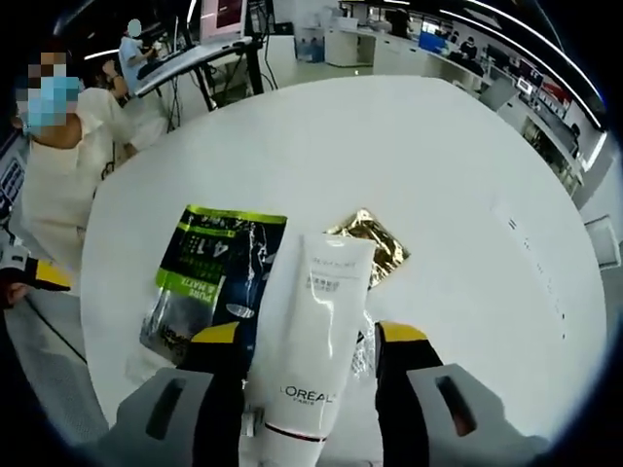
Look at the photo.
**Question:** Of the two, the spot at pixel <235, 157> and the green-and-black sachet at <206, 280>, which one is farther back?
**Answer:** The spot at pixel <235, 157>.

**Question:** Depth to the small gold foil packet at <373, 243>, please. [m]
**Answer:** 0.17 metres.

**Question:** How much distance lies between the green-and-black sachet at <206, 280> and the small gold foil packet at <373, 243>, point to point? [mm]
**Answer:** 146 millimetres.

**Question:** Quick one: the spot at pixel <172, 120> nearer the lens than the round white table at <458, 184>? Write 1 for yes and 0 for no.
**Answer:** 0

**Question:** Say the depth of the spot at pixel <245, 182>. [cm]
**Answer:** 22 centimetres.

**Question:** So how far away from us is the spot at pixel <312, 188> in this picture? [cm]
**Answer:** 21 centimetres.

